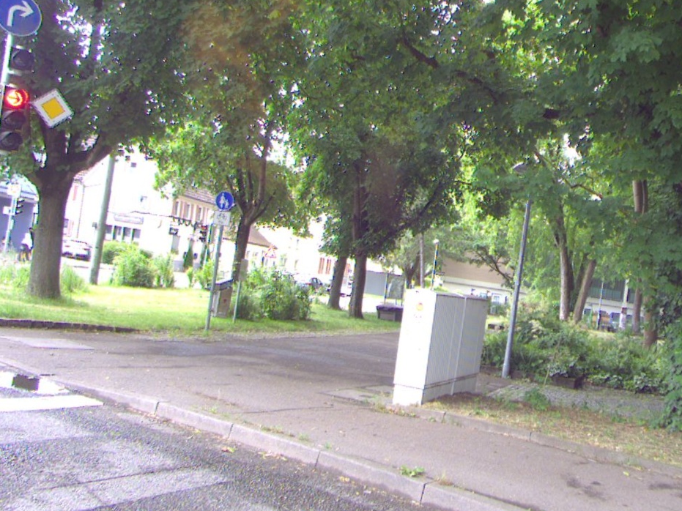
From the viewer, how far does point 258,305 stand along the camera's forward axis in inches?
800

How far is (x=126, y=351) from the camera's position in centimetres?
1134

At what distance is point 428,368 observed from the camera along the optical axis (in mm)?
8253

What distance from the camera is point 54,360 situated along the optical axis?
9502mm

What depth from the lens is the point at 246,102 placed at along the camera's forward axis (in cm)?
1332

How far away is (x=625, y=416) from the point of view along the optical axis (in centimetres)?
964

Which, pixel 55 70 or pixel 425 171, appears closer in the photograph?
pixel 55 70

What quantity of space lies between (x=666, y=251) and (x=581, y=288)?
35427 mm

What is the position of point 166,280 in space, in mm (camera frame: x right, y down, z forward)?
(-7565, 1103, 34154)

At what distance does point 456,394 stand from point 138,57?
25.2ft

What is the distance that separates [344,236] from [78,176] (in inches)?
491

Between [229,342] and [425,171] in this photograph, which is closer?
[229,342]

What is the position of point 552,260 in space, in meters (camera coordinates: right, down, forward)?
(13.20, 0.31, 43.71)

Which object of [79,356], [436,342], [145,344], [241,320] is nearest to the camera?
[436,342]

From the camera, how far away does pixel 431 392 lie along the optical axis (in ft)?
27.8

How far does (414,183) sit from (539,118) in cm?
1680

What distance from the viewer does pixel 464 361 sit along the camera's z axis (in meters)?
9.54

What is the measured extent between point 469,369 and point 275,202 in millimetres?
25171

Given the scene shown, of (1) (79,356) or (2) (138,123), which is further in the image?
(2) (138,123)

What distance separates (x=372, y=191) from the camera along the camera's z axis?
83.2ft

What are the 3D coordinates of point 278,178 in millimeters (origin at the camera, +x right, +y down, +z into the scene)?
(-2527, -3134, 31821)

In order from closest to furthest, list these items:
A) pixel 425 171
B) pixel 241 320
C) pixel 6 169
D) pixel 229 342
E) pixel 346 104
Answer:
1. pixel 346 104
2. pixel 229 342
3. pixel 6 169
4. pixel 241 320
5. pixel 425 171

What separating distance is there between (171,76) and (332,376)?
7913 millimetres
